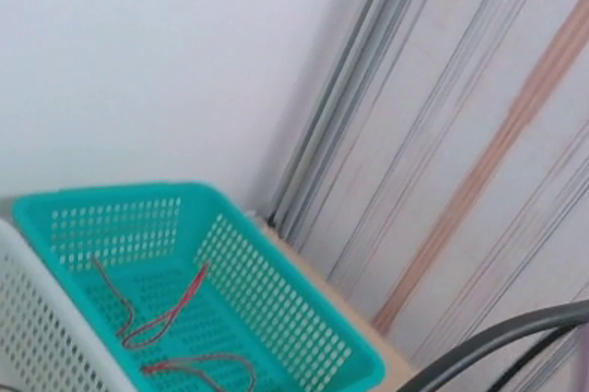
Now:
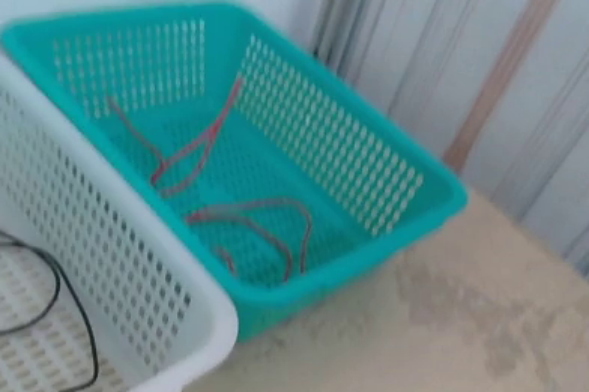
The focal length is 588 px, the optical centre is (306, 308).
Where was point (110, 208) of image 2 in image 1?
[90, 368]
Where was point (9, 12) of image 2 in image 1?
[16, 177]
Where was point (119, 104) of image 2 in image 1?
[100, 260]
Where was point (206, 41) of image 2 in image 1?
[180, 214]
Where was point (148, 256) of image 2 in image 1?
out of view
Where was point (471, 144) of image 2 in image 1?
[397, 311]
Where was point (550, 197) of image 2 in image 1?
hidden
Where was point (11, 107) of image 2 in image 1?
[13, 271]
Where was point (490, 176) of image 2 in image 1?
[412, 339]
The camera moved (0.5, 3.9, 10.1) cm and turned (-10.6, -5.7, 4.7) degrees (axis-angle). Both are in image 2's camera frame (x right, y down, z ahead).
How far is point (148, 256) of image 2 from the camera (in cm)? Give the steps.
In image 1: out of view, so can't triangulate
Depth by eye ≈ 38.4 cm
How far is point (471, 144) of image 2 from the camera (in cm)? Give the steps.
In image 1: (397, 311)
Lens distortion: small
Without the rotation = (397, 311) rotated by (10.6, 5.7, -4.7) degrees = (456, 190)
Parallax in y = 190 - 144 = 46 px
Pixels from centre = 190 - 308 = -118 px
Depth = (focal length * move down - pixels from centre * move ahead) / parallax = (588 * 3.9 - (-118) * 10.1) / 46 = (2293.2 - (-1191.8)) / 46 = 3485 / 46 = 75.8 cm
